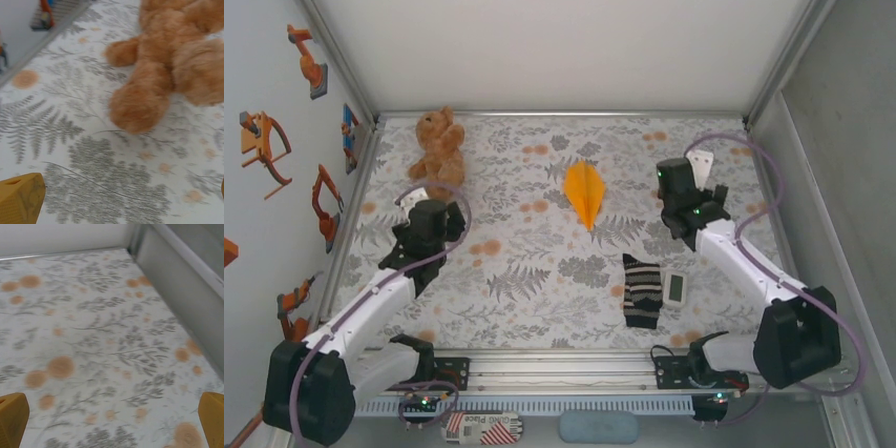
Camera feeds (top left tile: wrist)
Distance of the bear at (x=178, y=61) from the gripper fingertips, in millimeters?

132

